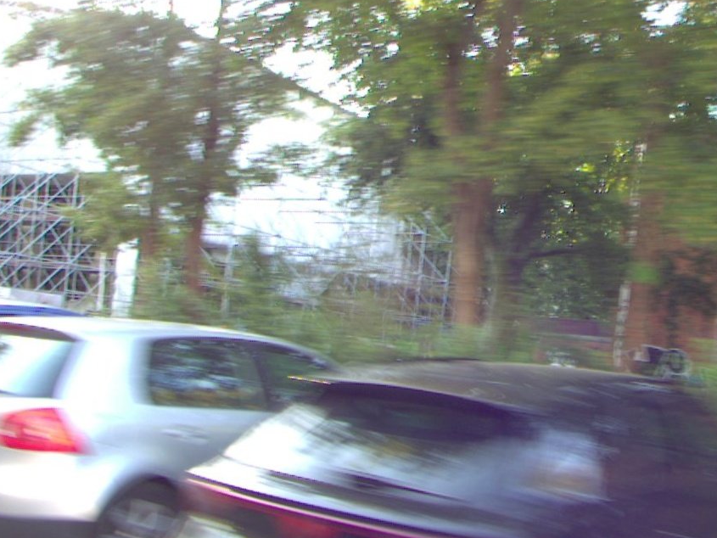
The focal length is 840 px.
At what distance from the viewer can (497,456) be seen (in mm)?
2788

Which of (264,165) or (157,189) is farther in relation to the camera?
(264,165)

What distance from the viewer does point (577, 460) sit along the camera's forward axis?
2.74 meters

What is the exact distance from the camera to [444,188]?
8.58 metres

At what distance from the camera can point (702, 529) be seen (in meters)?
3.32

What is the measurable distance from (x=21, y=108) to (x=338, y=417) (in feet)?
28.5

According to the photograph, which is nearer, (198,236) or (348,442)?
(348,442)

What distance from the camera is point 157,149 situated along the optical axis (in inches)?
445

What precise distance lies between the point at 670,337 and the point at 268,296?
13.2m

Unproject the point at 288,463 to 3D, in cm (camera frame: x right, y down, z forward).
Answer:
(-25, 68, 301)

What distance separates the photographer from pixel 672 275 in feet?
61.9

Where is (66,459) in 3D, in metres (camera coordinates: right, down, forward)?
(-1.47, 0.94, 4.36)

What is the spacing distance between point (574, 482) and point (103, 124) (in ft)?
25.8

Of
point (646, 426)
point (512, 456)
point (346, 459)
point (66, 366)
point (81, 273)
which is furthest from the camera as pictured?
point (81, 273)

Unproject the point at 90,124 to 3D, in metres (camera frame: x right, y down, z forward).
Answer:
(-2.77, -1.41, 9.44)

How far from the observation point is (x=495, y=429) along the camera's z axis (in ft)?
9.28

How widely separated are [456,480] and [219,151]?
316 inches

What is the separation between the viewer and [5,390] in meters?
4.62

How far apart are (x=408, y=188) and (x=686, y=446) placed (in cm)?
524

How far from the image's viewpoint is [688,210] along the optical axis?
23.9 feet

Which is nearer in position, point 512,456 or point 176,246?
point 512,456

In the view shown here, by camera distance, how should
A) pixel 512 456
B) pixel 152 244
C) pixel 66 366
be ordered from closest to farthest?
pixel 512 456 < pixel 66 366 < pixel 152 244

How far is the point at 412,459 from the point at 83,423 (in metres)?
2.32
